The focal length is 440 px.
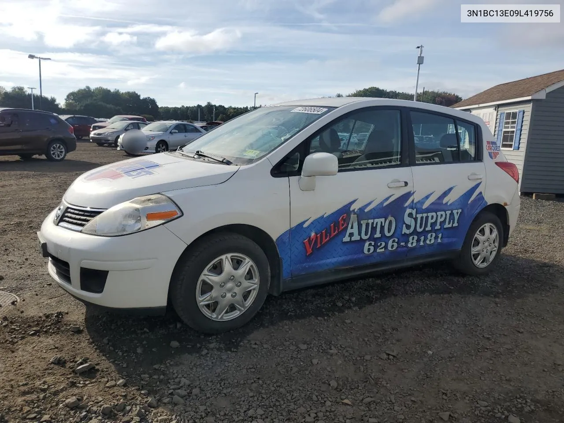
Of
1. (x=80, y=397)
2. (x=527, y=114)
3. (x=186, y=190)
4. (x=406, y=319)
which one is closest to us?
(x=80, y=397)

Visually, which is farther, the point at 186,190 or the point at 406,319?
the point at 406,319

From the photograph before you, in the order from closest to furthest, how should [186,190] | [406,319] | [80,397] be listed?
[80,397]
[186,190]
[406,319]

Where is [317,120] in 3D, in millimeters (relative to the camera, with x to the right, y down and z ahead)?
(292, -754, 3648)

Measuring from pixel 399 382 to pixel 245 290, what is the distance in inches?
48.4

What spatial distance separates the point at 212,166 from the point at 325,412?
193cm

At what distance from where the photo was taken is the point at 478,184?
15.0ft

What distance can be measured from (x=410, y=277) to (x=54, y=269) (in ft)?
11.1

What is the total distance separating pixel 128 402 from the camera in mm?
2508

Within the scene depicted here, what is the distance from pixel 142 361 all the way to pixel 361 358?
151 centimetres

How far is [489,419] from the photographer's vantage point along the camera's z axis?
252 centimetres

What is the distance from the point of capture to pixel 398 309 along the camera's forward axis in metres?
3.89

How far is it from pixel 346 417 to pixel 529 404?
1.17 meters

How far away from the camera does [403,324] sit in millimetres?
3623

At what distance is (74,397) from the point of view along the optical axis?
2.49 meters

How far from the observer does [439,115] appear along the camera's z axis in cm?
447

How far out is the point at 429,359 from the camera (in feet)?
10.2

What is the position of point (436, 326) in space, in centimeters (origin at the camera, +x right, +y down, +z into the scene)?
(128, 95, 361)

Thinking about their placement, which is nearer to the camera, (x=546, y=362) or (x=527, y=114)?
(x=546, y=362)

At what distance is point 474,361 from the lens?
312 centimetres

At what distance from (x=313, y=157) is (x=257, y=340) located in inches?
56.2

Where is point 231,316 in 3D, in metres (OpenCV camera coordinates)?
(-0.38, 0.78, 3.26)

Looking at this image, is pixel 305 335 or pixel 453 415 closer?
pixel 453 415
